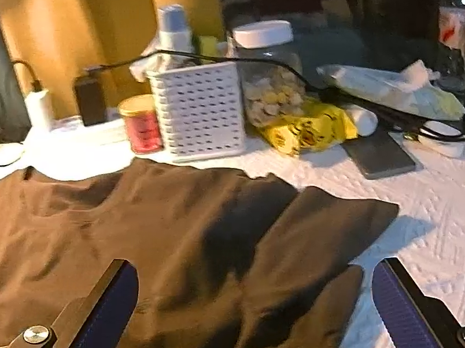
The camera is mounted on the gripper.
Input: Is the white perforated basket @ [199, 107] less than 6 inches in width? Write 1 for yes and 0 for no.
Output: 1
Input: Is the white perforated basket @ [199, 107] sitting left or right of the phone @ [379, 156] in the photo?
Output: left
